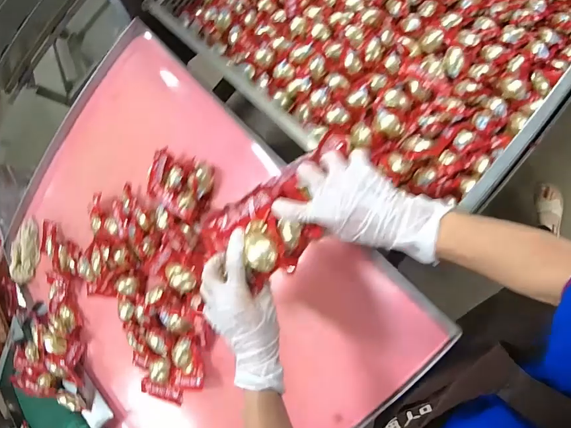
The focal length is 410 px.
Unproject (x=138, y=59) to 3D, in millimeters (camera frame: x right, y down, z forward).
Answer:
(-383, -383, 935)

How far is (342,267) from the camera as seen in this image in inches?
25.99

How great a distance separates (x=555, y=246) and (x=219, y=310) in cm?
37.6

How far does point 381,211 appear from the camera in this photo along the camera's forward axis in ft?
1.38

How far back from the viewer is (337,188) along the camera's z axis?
43.4 cm

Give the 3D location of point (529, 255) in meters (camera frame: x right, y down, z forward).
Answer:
(0.231, 0.042, 0.339)

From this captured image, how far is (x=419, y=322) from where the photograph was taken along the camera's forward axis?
61.0 cm

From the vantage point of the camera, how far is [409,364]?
0.61 m

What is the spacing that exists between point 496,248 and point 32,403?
4.818 ft

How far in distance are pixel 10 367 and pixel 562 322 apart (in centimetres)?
135.9

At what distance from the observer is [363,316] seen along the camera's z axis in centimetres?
63.6

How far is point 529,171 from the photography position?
1.19m

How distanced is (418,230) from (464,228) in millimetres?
48

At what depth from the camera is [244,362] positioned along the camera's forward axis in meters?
0.46

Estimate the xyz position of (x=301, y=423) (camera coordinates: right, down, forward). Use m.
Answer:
(0.017, 0.382, 0.676)

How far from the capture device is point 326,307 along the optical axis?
2.170ft
